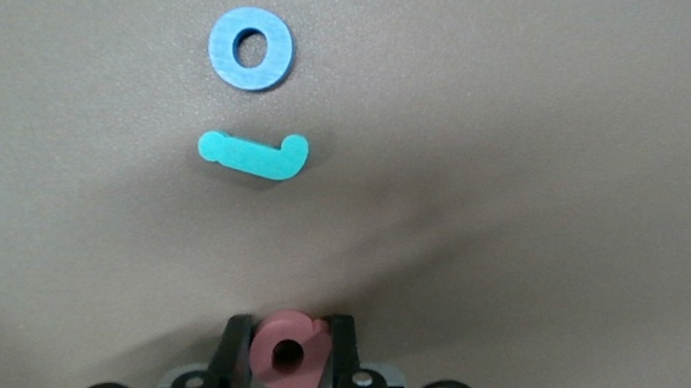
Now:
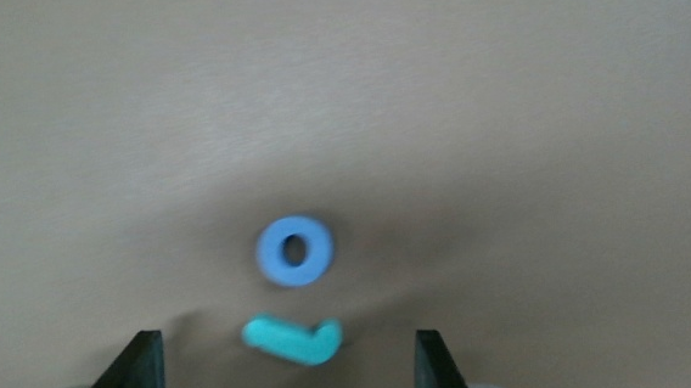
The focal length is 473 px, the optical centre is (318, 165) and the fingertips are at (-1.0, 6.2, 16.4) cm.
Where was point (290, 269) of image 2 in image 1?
[244, 70]
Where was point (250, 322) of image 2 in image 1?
[205, 135]
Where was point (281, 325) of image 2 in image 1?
[240, 138]
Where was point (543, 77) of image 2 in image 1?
out of view
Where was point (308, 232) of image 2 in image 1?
[264, 25]
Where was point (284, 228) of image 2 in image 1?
[234, 20]
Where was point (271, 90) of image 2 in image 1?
out of view
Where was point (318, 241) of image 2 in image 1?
[276, 35]
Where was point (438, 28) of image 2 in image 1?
out of view
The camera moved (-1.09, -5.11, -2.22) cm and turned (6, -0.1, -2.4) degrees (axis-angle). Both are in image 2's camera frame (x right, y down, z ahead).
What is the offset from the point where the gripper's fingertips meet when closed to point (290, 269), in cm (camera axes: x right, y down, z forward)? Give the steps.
Same point in image 1: (244, 70)
Lens distortion: small
Without the rotation = (244, 70) rotated by (-6, 0.1, 2.4) degrees = (249, 118)
Shift in y = 118 − 269 = -151 px
Pixels from centre = 118 − 165 = -47 px
Depth = (focal length × move down − pixels from centre × move ahead) ÷ shift = (473 × (-5.11) − (-47) × (-2.22)) ÷ (-151) = (-2417.03 − 104.34) ÷ (-151) = -2521.37 ÷ (-151) = 16.7 cm
Right of the camera = (x − centre x) × depth ÷ focal length = (290 − 318) × 16.7 ÷ 473 = -1.0 cm
Down from the camera = (y − centre y) × depth ÷ focal length = (269 − 165) × 16.7 ÷ 473 = 3.7 cm
Offset = (right, down, depth) − fingertips = (-1.0, 3.7, 16.7) − (-1.0, 6.2, 16.4) = (0.0, -2.5, 0.3) cm
Is that point where the fingertips would close? no
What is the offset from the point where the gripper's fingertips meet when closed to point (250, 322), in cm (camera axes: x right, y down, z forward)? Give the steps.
Same point in image 1: (205, 135)
Lens distortion: small
Without the rotation = (205, 135) rotated by (-6, 0.1, 2.4) degrees = (206, 180)
Shift in y = 180 − 322 = -142 px
Pixels from centre = 180 − 165 = 15 px
Depth = (focal length × move down − pixels from centre × move ahead) ÷ shift = (473 × (-5.11) − 15 × (-2.22)) ÷ (-142) = (-2417.03 − (-33.3)) ÷ (-142) = -2383.73 ÷ (-142) = 16.8 cm
Right of the camera = (x − centre x) × depth ÷ focal length = (250 − 318) × 16.8 ÷ 473 = -2.4 cm
Down from the camera = (y − centre y) × depth ÷ focal length = (322 − 165) × 16.8 ÷ 473 = 5.6 cm
Offset = (right, down, depth) − fingertips = (-2.4, 5.6, 16.8) − (-1.0, 6.2, 16.4) = (-1.4, -0.6, 0.4) cm
Is that point where the fingertips would close? yes
